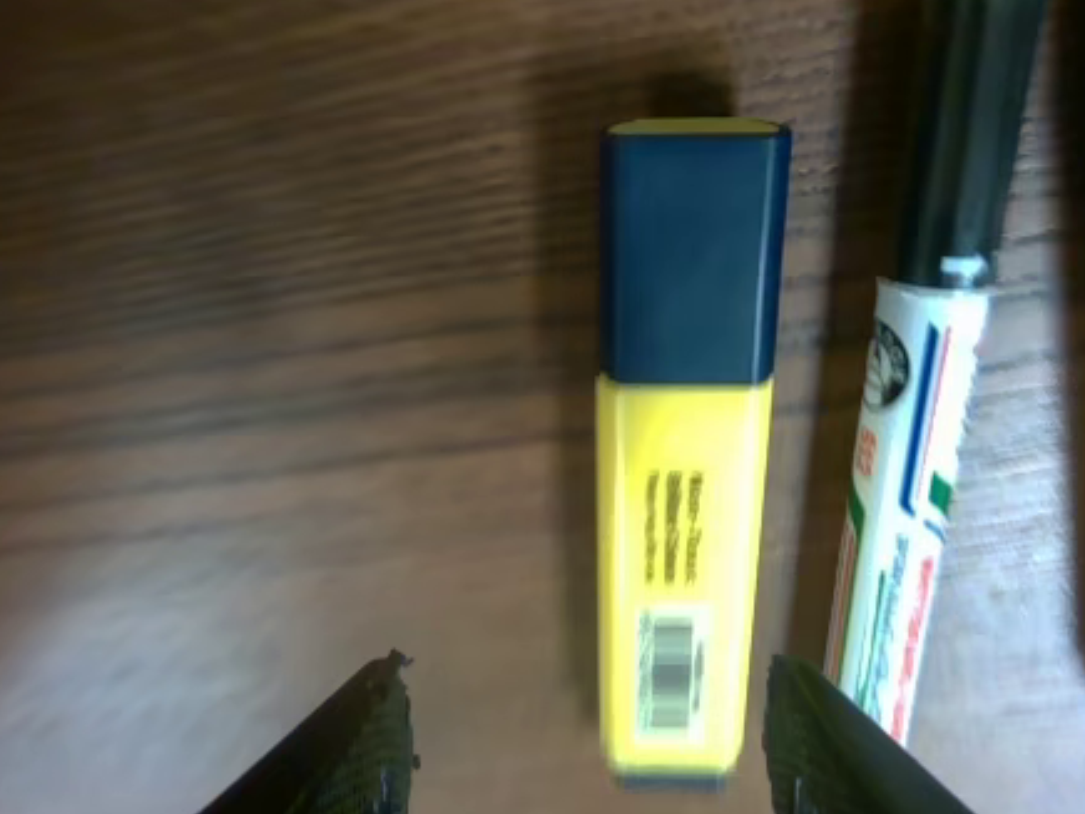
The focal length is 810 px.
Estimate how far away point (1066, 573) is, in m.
0.141
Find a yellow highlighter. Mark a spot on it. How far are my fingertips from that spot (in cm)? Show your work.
Where the fingertips would meet: at (590, 699), depth ≈ 9.5 cm
Yellow highlighter: at (695, 170), depth ≈ 9.6 cm
Ahead = object depth − fingertip depth = 9.6 − 9.5 = 0.1 cm
Right of the fingertips ≈ 1.2 cm
Down from the fingertips ≈ -6.2 cm
Straight-line distance = √(ahead² + right² + down²) = √(0.1² + 1.2² + (-6.2)²) = 6.3 cm
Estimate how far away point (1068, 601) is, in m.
0.143
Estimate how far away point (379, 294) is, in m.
0.125
